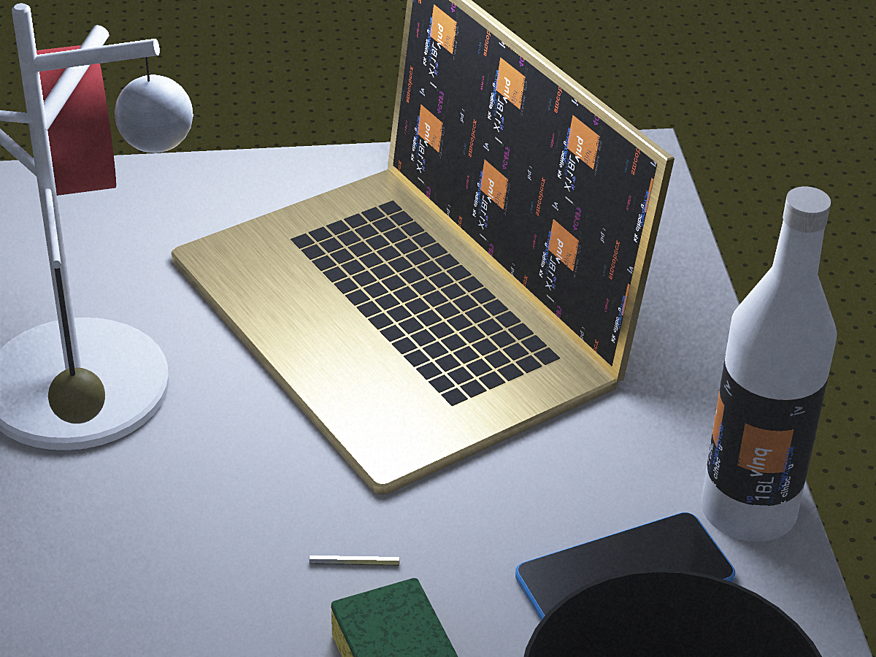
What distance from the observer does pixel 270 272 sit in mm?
1623

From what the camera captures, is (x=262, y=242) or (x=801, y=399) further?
(x=262, y=242)

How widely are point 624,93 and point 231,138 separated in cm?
78.0

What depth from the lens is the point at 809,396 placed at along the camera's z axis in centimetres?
131.2

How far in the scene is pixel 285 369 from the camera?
5.008 ft

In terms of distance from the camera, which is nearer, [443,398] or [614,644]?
[614,644]

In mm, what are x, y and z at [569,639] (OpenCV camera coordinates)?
(89, 212, 1235)

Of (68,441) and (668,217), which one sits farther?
(668,217)

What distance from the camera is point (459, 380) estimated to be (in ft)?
4.98

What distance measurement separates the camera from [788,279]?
1.27 metres

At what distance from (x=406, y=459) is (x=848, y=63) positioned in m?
2.48

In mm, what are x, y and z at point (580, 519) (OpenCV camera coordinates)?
(111, 149, 1420)

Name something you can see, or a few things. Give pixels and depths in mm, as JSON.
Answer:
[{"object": "laptop", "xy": [452, 258], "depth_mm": 1642}, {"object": "bottle", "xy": [773, 385], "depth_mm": 1300}]

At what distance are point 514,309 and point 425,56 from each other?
9.68 inches

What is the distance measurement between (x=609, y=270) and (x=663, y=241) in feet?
0.69

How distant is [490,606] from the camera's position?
53.15 inches

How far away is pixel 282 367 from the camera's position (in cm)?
152.8

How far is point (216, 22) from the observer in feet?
12.30
